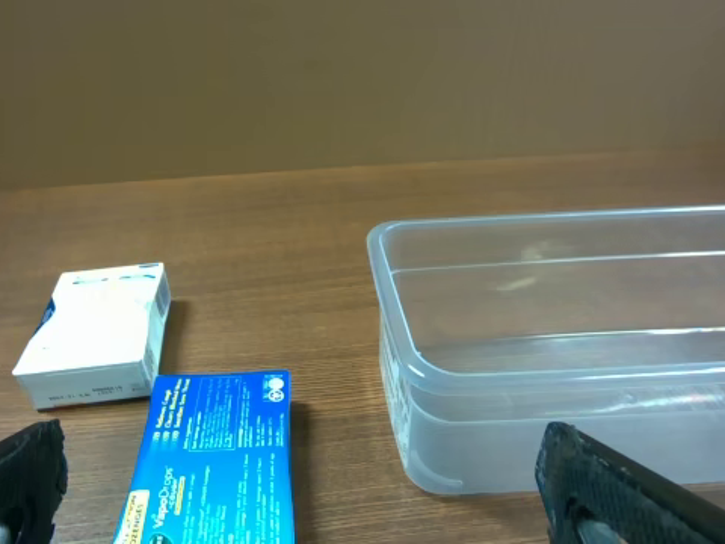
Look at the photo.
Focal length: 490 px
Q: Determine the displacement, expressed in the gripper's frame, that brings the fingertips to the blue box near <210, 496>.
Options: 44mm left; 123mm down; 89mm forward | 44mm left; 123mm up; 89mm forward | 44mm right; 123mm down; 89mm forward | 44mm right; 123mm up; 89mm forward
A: 44mm left; 123mm down; 89mm forward
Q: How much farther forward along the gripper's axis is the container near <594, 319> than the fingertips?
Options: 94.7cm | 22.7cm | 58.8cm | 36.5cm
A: 22.7cm
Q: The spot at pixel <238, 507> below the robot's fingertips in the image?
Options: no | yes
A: yes
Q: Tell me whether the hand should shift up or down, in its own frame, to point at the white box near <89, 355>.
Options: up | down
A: down
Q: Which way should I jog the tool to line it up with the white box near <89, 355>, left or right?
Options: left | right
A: left
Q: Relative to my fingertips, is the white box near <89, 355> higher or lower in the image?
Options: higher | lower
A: higher
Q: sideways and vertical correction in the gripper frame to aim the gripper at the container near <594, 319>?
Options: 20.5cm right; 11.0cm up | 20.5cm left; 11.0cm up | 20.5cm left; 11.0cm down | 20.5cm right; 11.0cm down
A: 20.5cm right; 11.0cm down
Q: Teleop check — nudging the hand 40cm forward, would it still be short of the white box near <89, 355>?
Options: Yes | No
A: No
